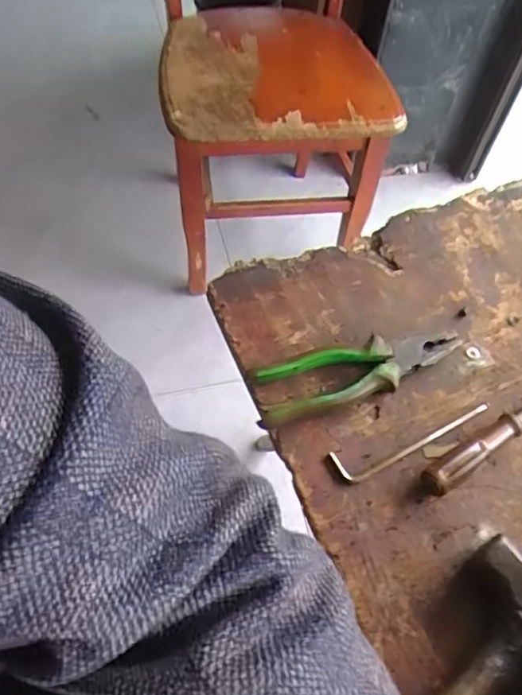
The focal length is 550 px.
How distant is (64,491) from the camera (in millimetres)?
155

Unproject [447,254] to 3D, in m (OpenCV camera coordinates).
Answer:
(0.194, -0.096, 0.569)

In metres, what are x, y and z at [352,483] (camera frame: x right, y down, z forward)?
(0.074, 0.110, 0.436)

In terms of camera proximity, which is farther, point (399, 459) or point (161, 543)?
point (399, 459)

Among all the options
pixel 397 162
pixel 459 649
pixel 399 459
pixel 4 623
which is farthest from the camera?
pixel 397 162

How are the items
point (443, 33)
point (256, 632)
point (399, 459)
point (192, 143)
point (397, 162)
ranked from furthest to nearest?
1. point (397, 162)
2. point (443, 33)
3. point (192, 143)
4. point (399, 459)
5. point (256, 632)

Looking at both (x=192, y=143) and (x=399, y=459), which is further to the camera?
(x=192, y=143)

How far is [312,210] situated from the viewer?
1.163 meters

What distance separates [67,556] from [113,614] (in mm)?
22

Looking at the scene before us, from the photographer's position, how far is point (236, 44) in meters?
1.107

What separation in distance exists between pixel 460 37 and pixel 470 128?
245 mm

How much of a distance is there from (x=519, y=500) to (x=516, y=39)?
119.3cm

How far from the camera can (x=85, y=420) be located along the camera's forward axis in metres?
0.168

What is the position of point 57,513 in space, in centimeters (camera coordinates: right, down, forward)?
(-5.7, 4.7, 15.2)

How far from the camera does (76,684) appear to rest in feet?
0.561

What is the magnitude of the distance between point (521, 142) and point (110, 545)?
1.610 m

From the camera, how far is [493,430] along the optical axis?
45.2 centimetres

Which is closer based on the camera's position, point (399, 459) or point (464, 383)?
point (399, 459)

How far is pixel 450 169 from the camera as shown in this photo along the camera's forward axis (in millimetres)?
1531

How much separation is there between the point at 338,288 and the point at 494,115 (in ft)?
3.689

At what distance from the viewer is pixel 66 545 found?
0.154m

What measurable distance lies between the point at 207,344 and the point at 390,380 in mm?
849

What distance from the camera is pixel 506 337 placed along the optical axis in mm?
519
